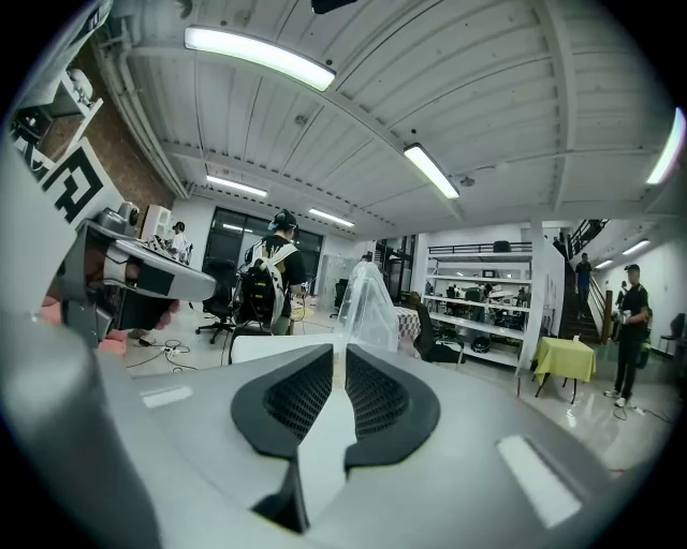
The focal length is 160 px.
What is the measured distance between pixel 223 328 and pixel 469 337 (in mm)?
4269

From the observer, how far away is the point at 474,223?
9.001 ft

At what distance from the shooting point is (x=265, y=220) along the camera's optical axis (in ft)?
13.736

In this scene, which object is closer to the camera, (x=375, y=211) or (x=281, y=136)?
(x=281, y=136)

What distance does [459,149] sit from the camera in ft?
4.811

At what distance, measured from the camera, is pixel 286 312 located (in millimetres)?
1174

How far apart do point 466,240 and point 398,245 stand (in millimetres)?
2125

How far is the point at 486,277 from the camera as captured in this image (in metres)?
2.238

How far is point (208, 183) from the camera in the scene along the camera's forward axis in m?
3.056

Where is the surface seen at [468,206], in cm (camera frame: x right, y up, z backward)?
(248.7, 125.1, -259.6)

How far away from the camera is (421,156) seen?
142.4 centimetres

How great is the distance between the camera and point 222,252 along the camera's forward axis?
378.0 centimetres

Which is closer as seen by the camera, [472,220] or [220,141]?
[220,141]

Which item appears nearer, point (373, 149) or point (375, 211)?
point (373, 149)

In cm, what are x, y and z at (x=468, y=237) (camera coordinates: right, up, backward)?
(368.9, 95.1, -398.8)

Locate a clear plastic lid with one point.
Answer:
(365, 306)

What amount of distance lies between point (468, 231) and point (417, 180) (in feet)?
9.859

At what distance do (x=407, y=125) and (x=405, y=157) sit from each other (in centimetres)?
36.5
